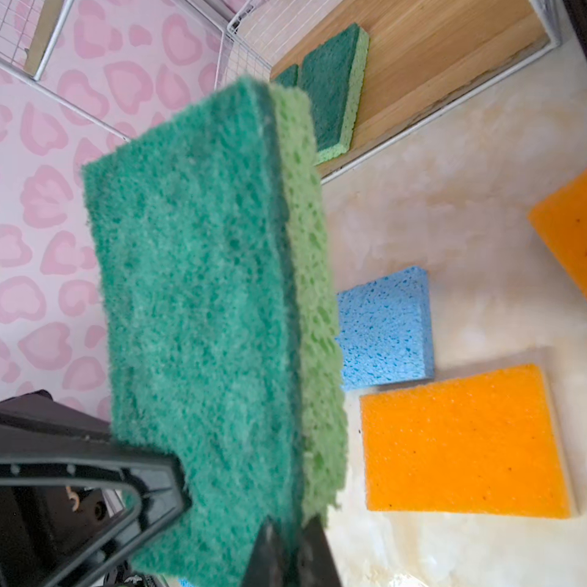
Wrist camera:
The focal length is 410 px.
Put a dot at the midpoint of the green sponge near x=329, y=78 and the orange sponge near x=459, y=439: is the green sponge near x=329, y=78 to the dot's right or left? left
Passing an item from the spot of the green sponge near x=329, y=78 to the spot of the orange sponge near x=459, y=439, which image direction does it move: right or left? right
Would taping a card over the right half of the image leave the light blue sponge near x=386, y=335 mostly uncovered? no
